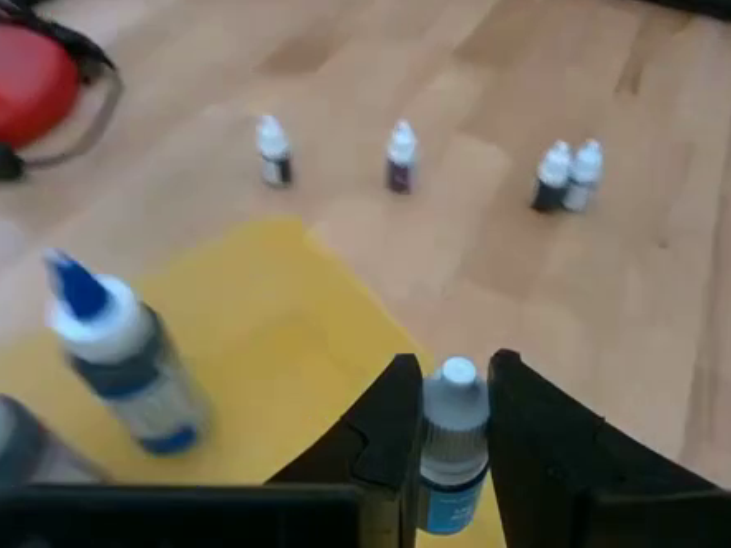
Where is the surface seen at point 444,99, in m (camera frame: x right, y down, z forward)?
(0.065, -0.142, 0.438)

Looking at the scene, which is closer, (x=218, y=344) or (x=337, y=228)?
(x=218, y=344)

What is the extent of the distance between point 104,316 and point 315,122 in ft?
0.893

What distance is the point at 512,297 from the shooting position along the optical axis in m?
0.310

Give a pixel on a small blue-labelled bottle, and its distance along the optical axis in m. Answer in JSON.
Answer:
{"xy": [456, 429], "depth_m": 0.092}

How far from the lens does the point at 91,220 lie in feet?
1.134

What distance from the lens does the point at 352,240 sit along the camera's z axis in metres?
0.338

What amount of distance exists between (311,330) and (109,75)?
312 millimetres

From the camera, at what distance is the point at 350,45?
49.2cm

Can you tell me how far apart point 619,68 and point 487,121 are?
0.519 ft

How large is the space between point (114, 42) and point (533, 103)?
0.372 meters

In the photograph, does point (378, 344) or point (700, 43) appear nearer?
point (378, 344)

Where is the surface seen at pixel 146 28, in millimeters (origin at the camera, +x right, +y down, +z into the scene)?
(-202, -226, 503)

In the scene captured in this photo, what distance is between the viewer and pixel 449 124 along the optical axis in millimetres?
416

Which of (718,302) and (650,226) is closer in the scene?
(718,302)

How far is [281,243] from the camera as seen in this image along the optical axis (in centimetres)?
33.5

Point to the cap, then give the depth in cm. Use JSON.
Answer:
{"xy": [451, 467], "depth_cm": 9.3}

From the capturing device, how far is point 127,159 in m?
0.384

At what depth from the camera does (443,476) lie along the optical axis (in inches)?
3.71
